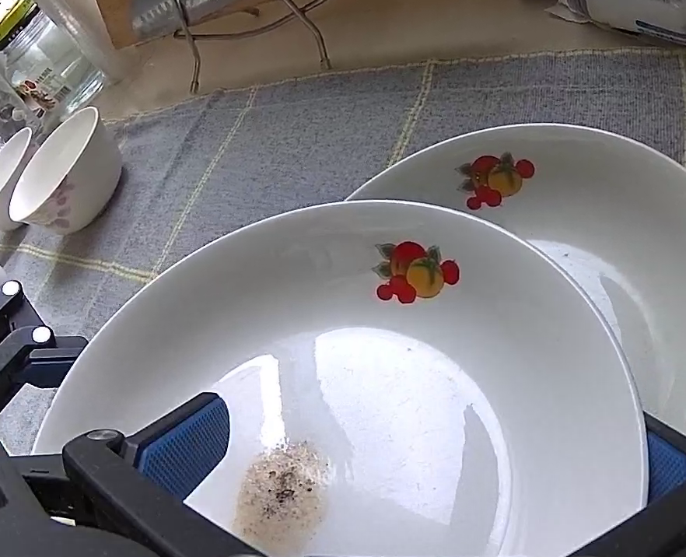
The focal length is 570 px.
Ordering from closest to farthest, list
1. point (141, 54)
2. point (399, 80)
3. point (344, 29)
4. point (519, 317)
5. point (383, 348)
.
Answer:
point (519, 317), point (383, 348), point (399, 80), point (344, 29), point (141, 54)

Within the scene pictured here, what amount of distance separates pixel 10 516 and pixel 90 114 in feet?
1.428

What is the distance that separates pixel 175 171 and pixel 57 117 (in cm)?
33.1

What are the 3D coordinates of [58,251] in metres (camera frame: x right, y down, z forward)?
(-0.240, -0.021, 0.446)

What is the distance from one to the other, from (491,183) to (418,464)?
0.116 m

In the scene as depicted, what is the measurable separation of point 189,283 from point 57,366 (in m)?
0.058

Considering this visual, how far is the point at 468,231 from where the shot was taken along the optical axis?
0.501 feet

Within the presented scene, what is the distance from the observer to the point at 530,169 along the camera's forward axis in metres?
0.206

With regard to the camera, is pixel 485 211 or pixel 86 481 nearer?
pixel 86 481

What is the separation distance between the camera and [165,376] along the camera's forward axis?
17.9cm

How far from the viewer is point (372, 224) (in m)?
0.170

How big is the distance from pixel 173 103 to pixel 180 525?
1.499 ft

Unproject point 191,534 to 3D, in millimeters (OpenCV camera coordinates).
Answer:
(-20, 32, 66)

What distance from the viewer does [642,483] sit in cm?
8.9

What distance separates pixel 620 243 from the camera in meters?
0.182

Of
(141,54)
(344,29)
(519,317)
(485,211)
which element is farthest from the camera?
(141,54)

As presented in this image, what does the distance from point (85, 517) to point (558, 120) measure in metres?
0.244

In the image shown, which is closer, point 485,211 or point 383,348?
point 383,348

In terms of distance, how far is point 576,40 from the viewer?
0.272m

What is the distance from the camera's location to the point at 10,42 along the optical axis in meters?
0.536

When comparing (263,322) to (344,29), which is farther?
(344,29)

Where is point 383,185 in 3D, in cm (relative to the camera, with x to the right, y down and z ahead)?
(1.6, -3.7, 22.8)

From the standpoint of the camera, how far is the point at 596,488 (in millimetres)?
104
